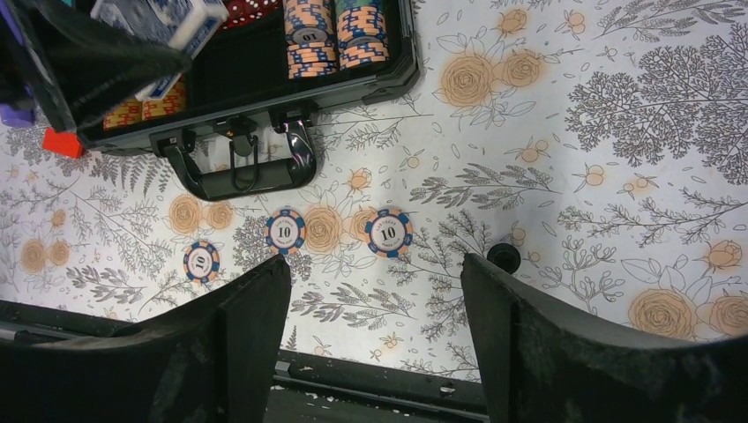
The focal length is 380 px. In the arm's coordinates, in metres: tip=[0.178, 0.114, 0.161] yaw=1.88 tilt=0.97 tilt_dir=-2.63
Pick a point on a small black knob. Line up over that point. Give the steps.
Small black knob: pixel (502, 256)
Where the gripper would land: (436, 250)
Error right in the image: about 0.050 m
Error up in the image: about -0.004 m
Image right, in the arm's axes = (cos(yaw), sin(yaw)) = (cos(1.88), sin(1.88)) = (-0.304, 0.953)
Image up, in the arm's axes = (-sin(yaw), cos(yaw)) = (-0.953, -0.304)
Move = error right * image right + error up * image up = 0.050 * (-0.304, 0.953) + (-0.004) * (-0.953, -0.304) = (-0.011, 0.049) m
New position = tip + move = (0.178, 0.114) + (-0.011, 0.049) = (0.167, 0.163) m
Distance to move = sqrt((-0.011)^2 + 0.049^2) = 0.050 m
Lined up to begin with (within 0.02 m)? 0.050 >= 0.02, so no
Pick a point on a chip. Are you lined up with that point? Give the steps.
Chip: pixel (388, 225)
Where the gripper would land: (436, 250)
Error right in the image: about -0.038 m
Error up in the image: about 0.020 m
Image right, in the arm's axes = (cos(yaw), sin(yaw)) = (cos(1.88), sin(1.88)) = (-0.304, 0.953)
Image up, in the arm's axes = (-sin(yaw), cos(yaw)) = (-0.953, -0.304)
Move = error right * image right + error up * image up = -0.038 * (-0.304, 0.953) + 0.020 * (-0.953, -0.304) = (-0.008, -0.042) m
New position = tip + move = (0.178, 0.114) + (-0.008, -0.042) = (0.170, 0.072) m
Distance to move = sqrt((-0.008)^2 + (-0.042)^2) = 0.043 m
Lined up (within 0.02 m)? 0.043 >= 0.02, so no
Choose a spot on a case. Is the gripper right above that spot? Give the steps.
Case: pixel (273, 100)
Where the gripper would land: (436, 250)
Error right in the image: about -0.114 m
Error up in the image: about 0.115 m
Image right, in the arm's axes = (cos(yaw), sin(yaw)) = (cos(1.88), sin(1.88)) = (-0.304, 0.953)
Image up, in the arm's axes = (-sin(yaw), cos(yaw)) = (-0.953, -0.304)
Move = error right * image right + error up * image up = -0.114 * (-0.304, 0.953) + 0.115 * (-0.953, -0.304) = (-0.075, -0.144) m
New position = tip + move = (0.178, 0.114) + (-0.075, -0.144) = (0.103, -0.030) m
Distance to move = sqrt((-0.075)^2 + (-0.144)^2) = 0.162 m
Lined up (within 0.02 m)? 0.162 >= 0.02, so no
